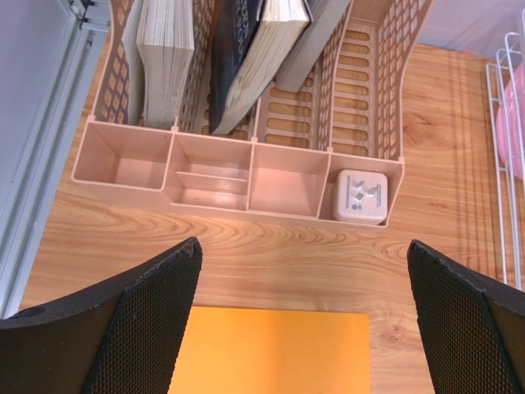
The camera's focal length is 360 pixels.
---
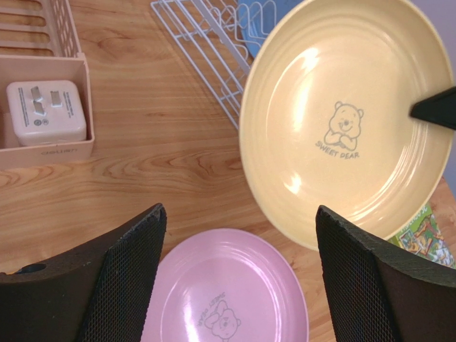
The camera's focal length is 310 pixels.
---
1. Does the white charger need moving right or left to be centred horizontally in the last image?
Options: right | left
right
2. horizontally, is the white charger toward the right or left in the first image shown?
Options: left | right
right
